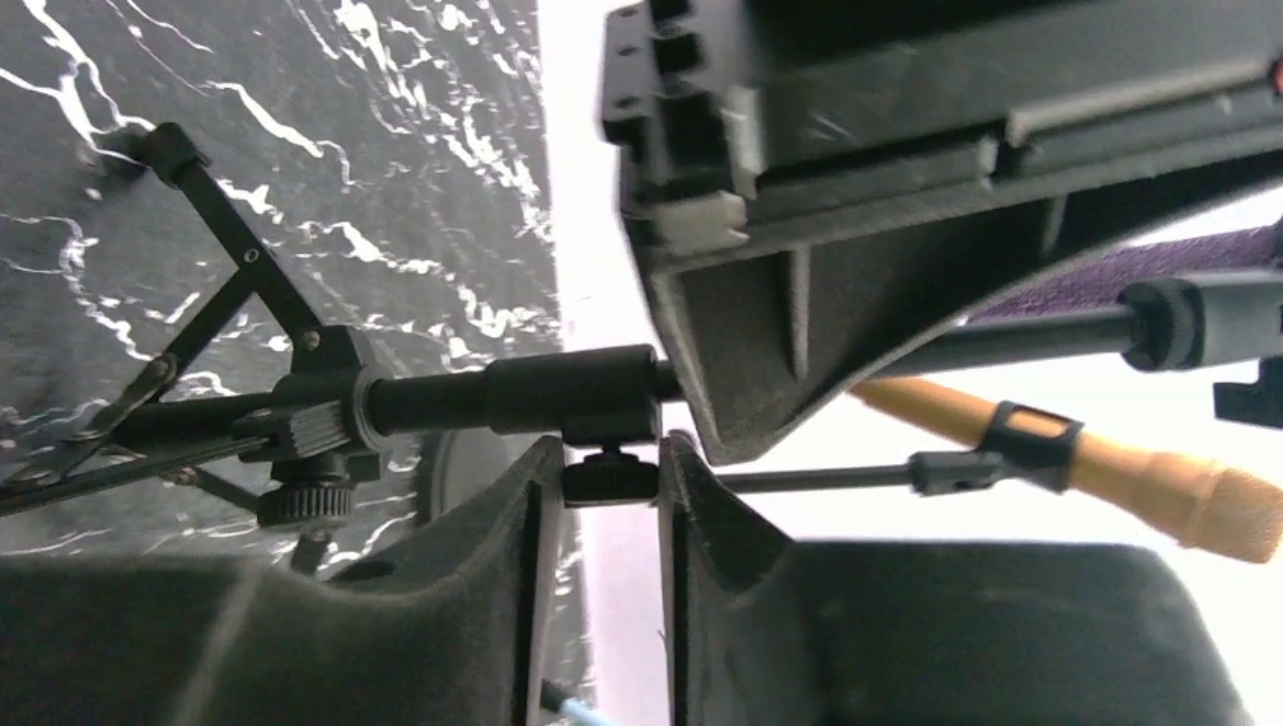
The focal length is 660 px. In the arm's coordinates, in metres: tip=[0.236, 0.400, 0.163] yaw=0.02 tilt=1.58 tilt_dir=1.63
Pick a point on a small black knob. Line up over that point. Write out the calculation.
Small black knob: at (610, 477)
Where the gripper would land: (608, 447)
Error right in the picture ~ 0.001 m
Error up in the picture ~ -0.008 m
Picture right, in the arm's axes = (cos(yaw), sin(yaw)) = (cos(0.02), sin(0.02)) = (1.000, 0.020)
Picture up, in the arm's axes = (-sin(yaw), cos(yaw)) = (-0.020, 1.000)
Move = error right * picture right + error up * picture up = 0.001 * (1.000, 0.020) + (-0.008) * (-0.020, 1.000) = (0.001, -0.008) m
Target = tip + move = (0.236, 0.400) + (0.001, -0.008) = (0.237, 0.392) m
Length of the move = sqrt(0.001**2 + (-0.008)**2) = 0.008 m
Already lined up (within 0.02 m)? 0.008 < 0.02, so yes
